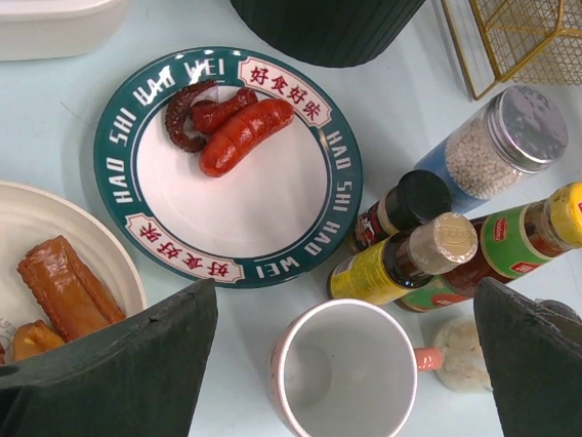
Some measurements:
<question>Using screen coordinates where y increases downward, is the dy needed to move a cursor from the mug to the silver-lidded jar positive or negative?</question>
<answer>negative</answer>
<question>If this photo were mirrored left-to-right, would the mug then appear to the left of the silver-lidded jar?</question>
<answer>no</answer>
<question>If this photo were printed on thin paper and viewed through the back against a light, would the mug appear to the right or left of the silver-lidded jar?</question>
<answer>right</answer>
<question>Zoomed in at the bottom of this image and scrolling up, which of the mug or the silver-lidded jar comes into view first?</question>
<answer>the mug</answer>
